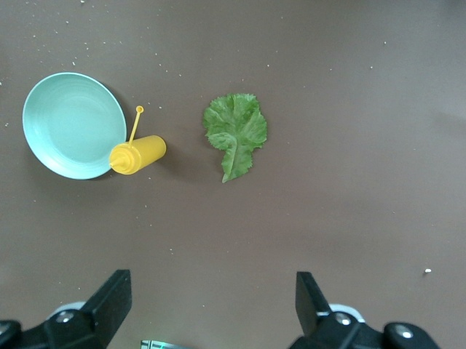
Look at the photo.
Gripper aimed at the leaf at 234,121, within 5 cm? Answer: Nope.
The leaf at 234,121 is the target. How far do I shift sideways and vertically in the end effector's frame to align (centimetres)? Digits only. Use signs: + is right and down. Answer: 1.3, -11.8
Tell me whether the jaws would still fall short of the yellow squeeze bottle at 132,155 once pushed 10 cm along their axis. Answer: Yep.
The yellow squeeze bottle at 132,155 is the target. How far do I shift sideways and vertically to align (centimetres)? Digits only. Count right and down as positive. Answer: -13.4, -6.0
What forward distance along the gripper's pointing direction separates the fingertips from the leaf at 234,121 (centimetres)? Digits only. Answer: 37.9
